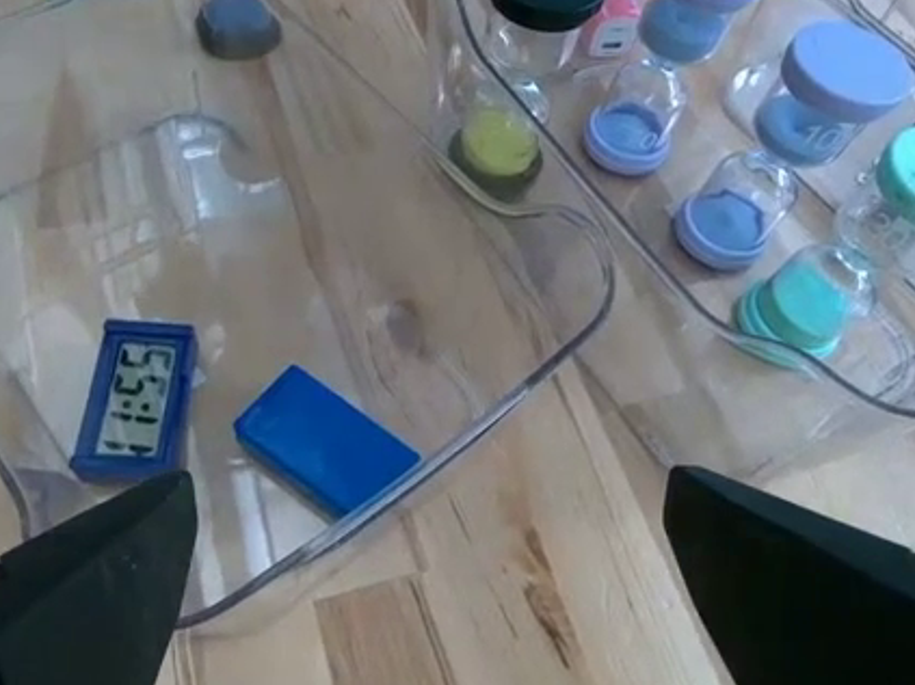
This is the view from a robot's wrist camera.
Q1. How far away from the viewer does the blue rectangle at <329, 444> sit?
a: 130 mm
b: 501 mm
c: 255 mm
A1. c

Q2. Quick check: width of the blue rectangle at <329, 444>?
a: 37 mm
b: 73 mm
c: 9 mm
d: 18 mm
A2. a

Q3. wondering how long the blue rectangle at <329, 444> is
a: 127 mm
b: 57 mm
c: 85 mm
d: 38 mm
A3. b

